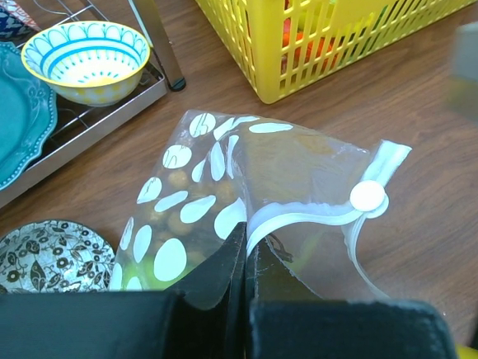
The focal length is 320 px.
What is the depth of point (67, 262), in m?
0.33
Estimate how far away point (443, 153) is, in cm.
39.3
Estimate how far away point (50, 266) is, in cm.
32.2
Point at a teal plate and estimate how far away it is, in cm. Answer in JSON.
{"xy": [28, 107], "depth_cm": 34.4}
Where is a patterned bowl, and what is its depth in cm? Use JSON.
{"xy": [92, 62], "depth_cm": 37.5}
